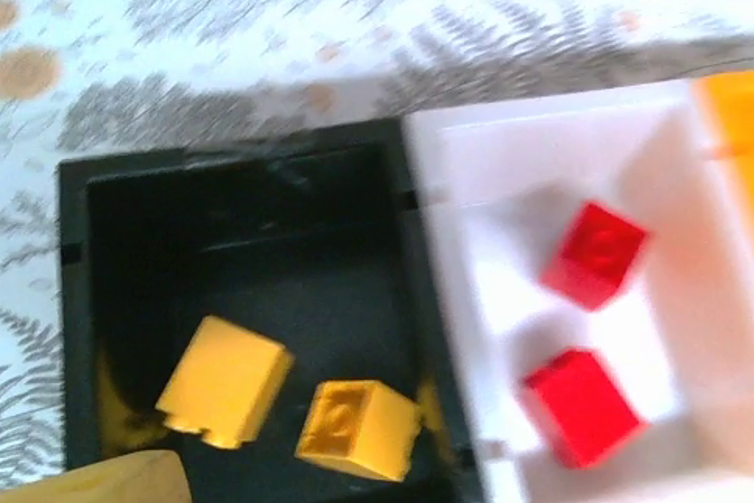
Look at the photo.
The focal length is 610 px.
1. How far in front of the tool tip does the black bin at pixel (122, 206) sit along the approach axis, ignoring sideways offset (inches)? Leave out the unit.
5
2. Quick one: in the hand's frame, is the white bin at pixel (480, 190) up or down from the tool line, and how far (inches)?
down 1
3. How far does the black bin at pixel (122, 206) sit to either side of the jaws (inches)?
left 5
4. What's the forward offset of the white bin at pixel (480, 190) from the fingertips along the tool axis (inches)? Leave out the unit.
8
